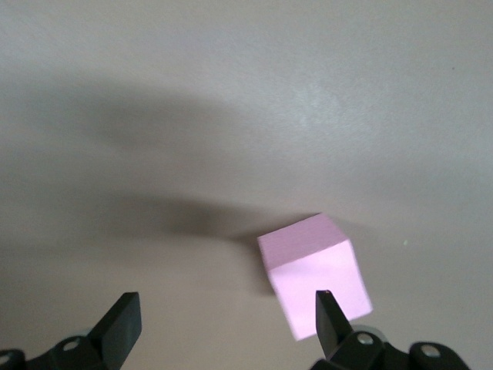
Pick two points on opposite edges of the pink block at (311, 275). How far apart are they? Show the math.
Actual span ≈ 5.9 cm
Endpoints: (274, 290), (355, 259)
Apparent span = √((355 - 274)² + (290 - 259)²) = 87 px
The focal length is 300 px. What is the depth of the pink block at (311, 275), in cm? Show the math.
Depth = focal length × actual span / apparent span = 300 × 5.9 / 87 = 20.3 cm
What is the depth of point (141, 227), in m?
0.25
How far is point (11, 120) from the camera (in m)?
0.22
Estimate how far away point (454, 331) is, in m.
0.30
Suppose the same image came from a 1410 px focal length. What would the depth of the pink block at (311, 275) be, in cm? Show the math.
Depth = focal length × actual span / apparent span = 1410 × 5.9 / 87 = 95.6 cm
